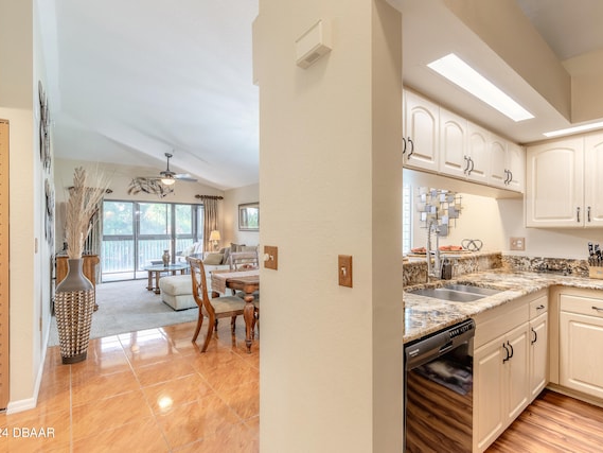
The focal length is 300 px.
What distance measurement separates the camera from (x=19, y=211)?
7.08 ft

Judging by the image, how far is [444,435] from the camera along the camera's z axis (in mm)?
1321

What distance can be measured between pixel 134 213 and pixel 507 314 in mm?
8137

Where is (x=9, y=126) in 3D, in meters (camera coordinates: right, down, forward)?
(-1.97, -0.67, 2.11)

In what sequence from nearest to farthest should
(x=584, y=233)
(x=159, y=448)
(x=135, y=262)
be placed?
1. (x=159, y=448)
2. (x=584, y=233)
3. (x=135, y=262)

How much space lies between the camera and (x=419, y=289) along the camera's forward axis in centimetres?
218

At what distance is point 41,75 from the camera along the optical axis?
2.96m

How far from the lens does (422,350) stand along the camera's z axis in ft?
3.89

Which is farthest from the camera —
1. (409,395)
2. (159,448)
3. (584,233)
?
(584,233)

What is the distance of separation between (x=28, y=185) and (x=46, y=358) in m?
1.87

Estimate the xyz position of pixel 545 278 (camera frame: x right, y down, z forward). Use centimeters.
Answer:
(201, 43, 246)

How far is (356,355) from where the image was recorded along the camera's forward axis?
1.01 metres

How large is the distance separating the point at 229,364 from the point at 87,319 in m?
1.40

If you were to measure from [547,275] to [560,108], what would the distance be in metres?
1.44

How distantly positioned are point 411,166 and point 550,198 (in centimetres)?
192

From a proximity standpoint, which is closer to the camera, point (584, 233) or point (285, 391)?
point (285, 391)

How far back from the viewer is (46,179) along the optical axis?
3358mm

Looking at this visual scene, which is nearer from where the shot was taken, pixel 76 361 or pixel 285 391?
pixel 285 391

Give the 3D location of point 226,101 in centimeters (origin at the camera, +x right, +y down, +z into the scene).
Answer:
(-93, -155, 380)

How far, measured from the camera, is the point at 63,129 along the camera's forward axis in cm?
613

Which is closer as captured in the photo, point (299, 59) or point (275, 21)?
point (299, 59)

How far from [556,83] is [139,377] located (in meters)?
3.94

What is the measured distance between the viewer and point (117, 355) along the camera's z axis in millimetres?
3086
